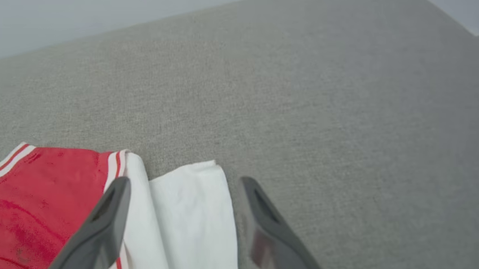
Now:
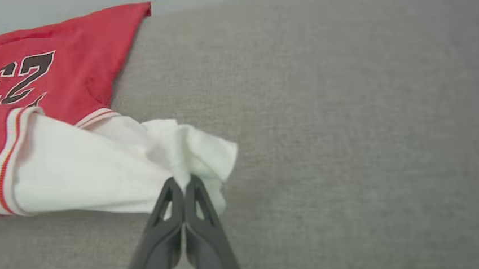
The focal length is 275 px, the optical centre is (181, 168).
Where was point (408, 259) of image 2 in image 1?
[283, 154]
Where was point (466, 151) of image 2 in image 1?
[317, 93]
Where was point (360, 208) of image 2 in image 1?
[254, 132]
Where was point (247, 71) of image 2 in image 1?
[178, 64]
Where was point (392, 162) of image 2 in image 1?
[273, 105]
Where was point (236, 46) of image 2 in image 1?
[169, 49]
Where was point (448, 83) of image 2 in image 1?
[307, 57]
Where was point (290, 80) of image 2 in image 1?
[208, 66]
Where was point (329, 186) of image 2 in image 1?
[235, 123]
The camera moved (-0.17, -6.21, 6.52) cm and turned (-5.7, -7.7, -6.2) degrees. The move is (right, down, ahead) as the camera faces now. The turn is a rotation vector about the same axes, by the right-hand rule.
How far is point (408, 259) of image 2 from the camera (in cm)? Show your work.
In image 1: (283, 154)
Lens distortion: too large to triangulate
Depth ≈ 12.3 cm
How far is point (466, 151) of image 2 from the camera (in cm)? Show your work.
In image 1: (317, 93)
Lens distortion: too large to triangulate
Depth ≈ 14.1 cm
